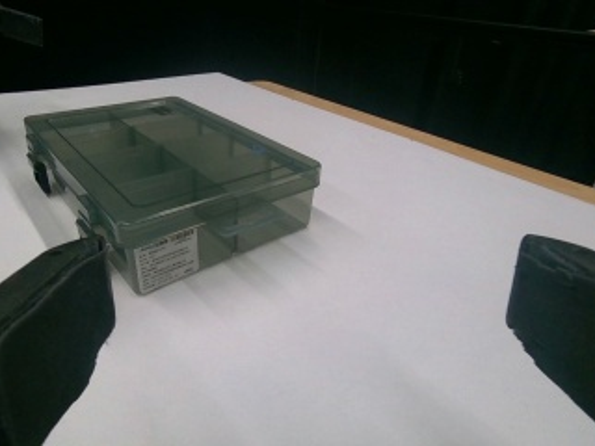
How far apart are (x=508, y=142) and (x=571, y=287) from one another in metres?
1.782

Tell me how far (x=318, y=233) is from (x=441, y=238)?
8.5 centimetres

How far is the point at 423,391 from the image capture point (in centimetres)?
17.6

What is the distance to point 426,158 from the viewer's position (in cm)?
41.5

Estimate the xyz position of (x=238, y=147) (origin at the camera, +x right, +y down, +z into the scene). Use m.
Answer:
(-0.046, -0.059, 0.314)

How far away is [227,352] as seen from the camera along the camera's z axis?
18.3cm

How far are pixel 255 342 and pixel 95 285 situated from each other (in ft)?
0.409

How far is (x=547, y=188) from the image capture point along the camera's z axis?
1.243 feet

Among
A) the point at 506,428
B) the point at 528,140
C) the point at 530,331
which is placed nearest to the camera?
the point at 530,331

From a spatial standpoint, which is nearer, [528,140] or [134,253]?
[134,253]

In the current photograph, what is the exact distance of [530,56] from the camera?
4.920 feet

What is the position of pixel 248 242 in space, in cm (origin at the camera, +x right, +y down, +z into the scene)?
(-3.0, 1.2, 24.6)

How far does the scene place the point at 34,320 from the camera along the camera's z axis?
0.059 metres

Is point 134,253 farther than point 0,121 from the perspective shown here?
No

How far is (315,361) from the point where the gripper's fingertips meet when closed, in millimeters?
91

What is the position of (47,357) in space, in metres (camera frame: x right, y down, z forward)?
(-0.040, 0.022, 0.062)

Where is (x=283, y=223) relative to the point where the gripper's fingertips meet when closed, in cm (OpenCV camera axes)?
(-1.1, -0.6, 14.8)

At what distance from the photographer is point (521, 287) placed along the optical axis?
8.6 centimetres

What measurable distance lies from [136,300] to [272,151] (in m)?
0.140

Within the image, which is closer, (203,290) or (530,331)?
(530,331)

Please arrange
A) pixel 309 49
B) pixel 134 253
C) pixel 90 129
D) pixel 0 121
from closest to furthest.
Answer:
1. pixel 134 253
2. pixel 90 129
3. pixel 0 121
4. pixel 309 49

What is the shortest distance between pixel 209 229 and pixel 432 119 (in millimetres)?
1469

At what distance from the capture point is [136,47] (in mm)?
810

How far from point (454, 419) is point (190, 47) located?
94.8 centimetres

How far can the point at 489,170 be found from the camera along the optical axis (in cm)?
40.3

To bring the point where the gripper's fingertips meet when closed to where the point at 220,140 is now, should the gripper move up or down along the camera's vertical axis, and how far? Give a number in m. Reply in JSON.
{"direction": "up", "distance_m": 0.071}

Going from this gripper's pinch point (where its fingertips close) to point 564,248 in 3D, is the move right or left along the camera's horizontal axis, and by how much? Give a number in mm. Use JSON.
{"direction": "right", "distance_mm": 50}
